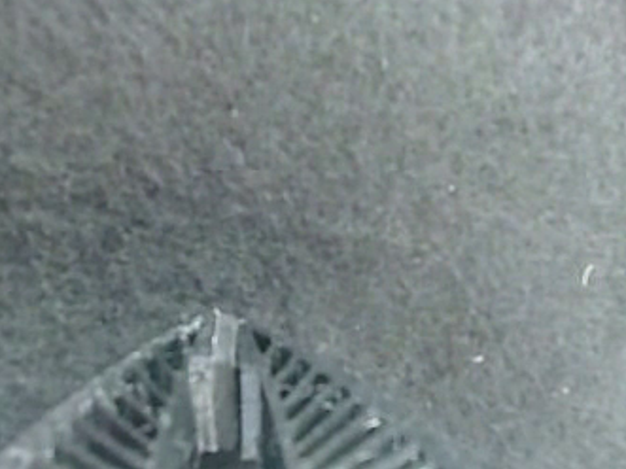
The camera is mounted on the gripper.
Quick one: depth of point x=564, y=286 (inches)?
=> 5.4
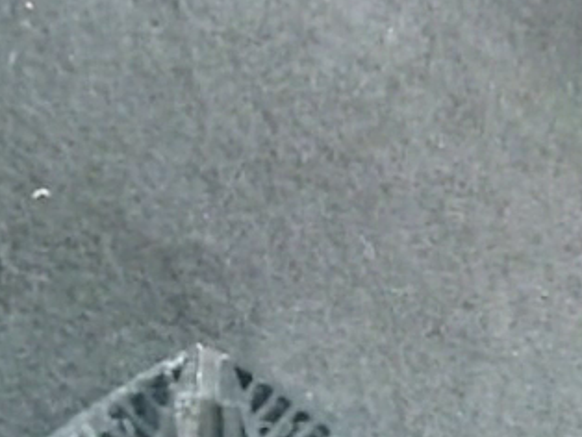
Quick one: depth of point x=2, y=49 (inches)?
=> 5.0
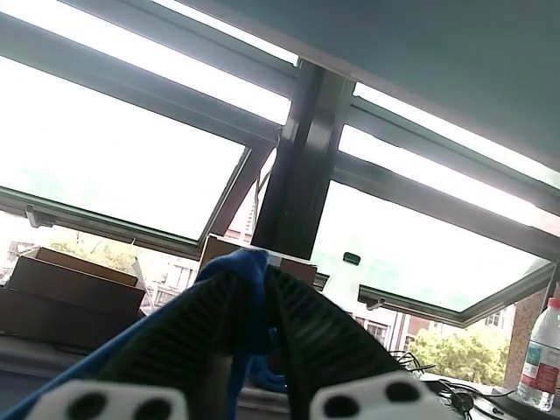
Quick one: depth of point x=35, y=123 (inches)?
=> 26.7
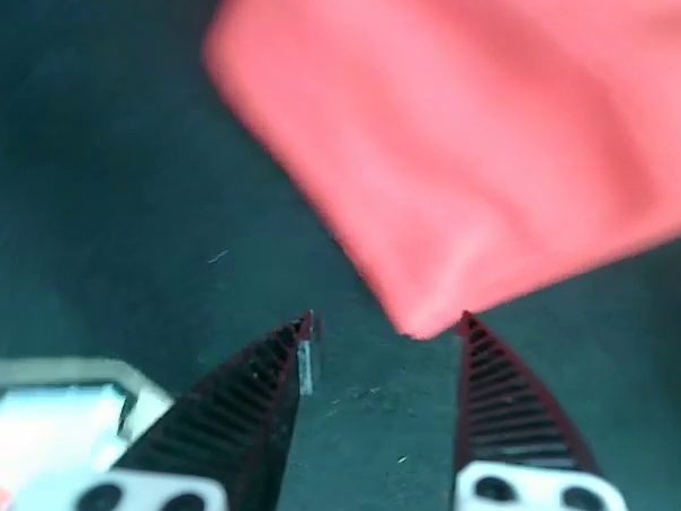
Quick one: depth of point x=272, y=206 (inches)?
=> 6.6
